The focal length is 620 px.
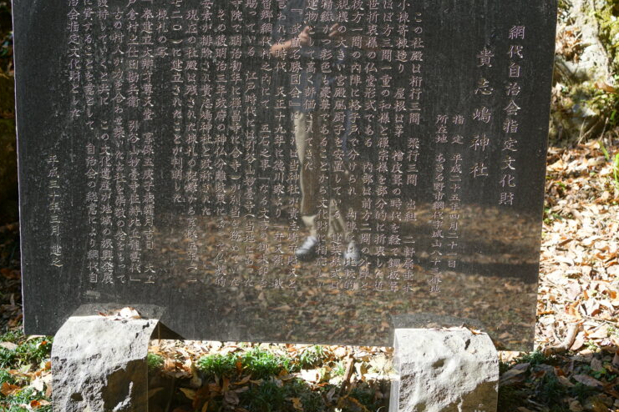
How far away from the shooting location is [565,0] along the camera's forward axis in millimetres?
6337

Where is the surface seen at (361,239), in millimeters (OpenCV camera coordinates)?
(291, 191, 3575)

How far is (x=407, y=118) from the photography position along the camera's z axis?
11.3 feet

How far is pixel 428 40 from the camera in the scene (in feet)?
11.1

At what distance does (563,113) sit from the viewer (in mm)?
6288

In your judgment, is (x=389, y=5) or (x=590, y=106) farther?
(x=590, y=106)

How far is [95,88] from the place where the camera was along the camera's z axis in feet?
11.3

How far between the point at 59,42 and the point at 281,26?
1.25 metres

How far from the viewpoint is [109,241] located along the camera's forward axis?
3.59m

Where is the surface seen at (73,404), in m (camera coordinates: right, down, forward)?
(-1.29, 1.09, 3.39)

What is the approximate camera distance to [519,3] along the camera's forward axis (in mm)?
3340

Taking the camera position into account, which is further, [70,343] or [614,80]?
[614,80]

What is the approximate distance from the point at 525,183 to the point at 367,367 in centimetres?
177

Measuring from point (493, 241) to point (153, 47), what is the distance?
2179 mm

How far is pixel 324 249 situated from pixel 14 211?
12.4 feet

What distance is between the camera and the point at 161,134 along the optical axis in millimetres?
3494

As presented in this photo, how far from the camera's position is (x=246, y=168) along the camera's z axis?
3.51 metres

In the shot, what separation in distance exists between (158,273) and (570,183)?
4043mm

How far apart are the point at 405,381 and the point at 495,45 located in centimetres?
185

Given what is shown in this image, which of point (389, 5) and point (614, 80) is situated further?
point (614, 80)

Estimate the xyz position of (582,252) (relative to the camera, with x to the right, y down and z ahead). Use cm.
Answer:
(225, 38, 533)
